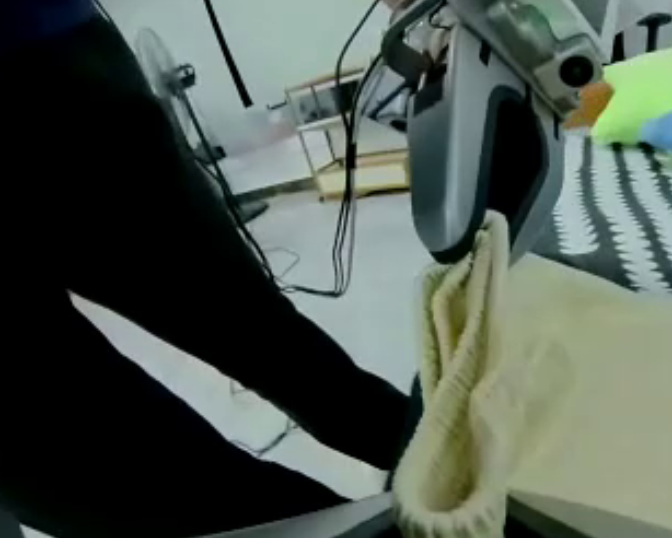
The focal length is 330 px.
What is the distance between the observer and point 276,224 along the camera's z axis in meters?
2.006

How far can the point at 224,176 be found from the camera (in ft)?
8.467

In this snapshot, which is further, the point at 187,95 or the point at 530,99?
the point at 187,95

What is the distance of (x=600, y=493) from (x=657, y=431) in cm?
5.5

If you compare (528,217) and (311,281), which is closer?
(528,217)

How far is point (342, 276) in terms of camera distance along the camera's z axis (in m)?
1.305

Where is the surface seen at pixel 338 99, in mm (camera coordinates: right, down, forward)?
(-29, -936, 1835)

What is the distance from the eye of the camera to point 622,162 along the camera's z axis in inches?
17.74

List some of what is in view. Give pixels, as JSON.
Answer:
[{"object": "ribbed waistband", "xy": [458, 523]}]

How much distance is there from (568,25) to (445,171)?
0.107 metres

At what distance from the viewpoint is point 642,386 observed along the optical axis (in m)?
0.135

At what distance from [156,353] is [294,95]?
5.040 feet

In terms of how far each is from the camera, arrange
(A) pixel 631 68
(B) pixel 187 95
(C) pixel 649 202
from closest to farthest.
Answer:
(C) pixel 649 202 → (A) pixel 631 68 → (B) pixel 187 95

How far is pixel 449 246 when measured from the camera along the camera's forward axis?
0.114 metres

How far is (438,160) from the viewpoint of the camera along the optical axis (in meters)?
0.118

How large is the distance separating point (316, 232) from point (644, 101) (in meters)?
1.454

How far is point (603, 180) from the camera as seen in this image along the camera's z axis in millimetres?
422

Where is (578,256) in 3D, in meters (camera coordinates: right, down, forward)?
(0.265, -0.023, 0.302)
